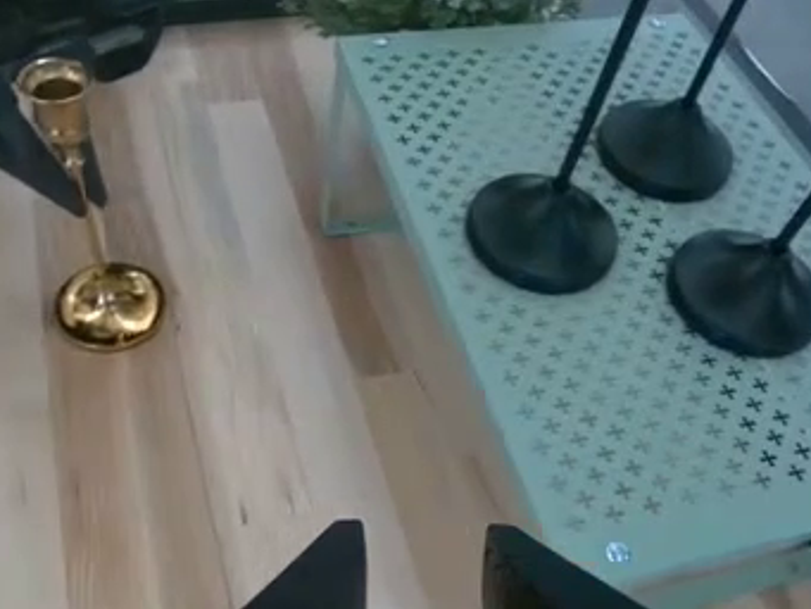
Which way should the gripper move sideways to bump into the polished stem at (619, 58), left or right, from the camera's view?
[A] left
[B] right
B
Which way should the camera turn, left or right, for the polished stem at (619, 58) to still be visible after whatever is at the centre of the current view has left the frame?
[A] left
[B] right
B
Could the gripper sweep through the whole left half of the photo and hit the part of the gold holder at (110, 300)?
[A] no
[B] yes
B
